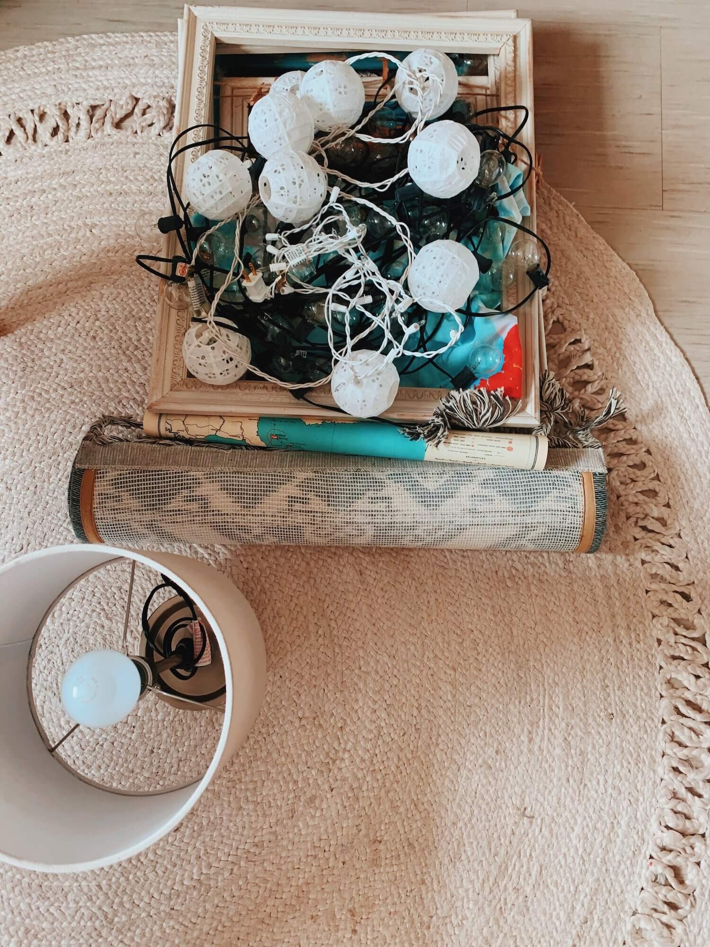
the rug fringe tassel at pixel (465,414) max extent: 4.2 inches
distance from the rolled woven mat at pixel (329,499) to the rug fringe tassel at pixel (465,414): 6.0 inches
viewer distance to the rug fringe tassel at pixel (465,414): 42.5 inches
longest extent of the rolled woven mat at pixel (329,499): 20.2 inches
